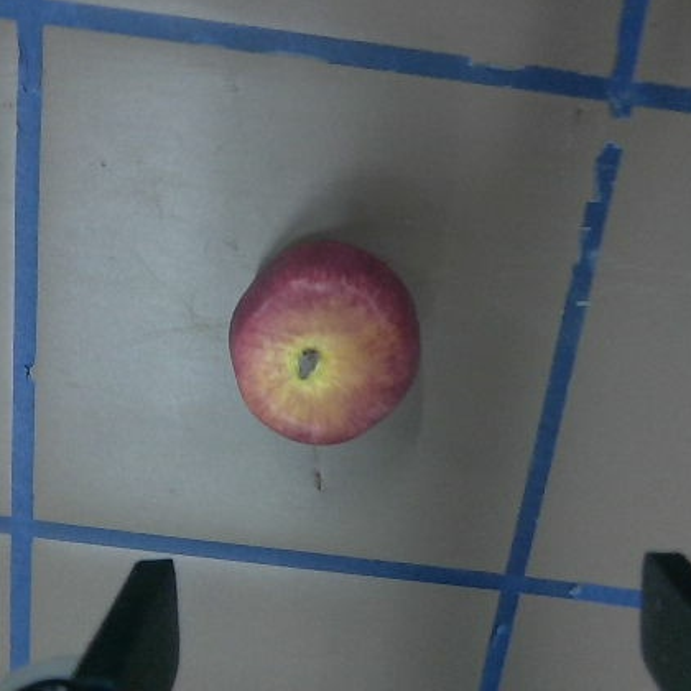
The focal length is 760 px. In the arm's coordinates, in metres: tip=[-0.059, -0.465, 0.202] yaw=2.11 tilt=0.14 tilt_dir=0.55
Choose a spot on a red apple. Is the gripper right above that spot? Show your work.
Red apple: pixel (324, 324)
Where the gripper would land: (379, 373)
Gap right in the picture ≈ -0.020 m
Gap up in the picture ≈ 0.019 m
Picture right, in the arm's axes = (cos(yaw), sin(yaw)) = (cos(2.11), sin(2.11)) = (-0.513, 0.858)
Picture up, in the arm's axes = (-sin(yaw), cos(yaw)) = (-0.858, -0.513)
Move = gap right × picture right + gap up × picture up = -0.020 × (-0.513, 0.858) + 0.019 × (-0.858, -0.513) = (-0.006, -0.027) m
Goal = tip + move = (-0.059, -0.465) + (-0.006, -0.027) = (-0.065, -0.492) m
Length of the move = √((-0.006)² + (-0.027)²) = 0.028 m
Lined up (within 0.02 m)? 0.028 ≥ 0.02, so no
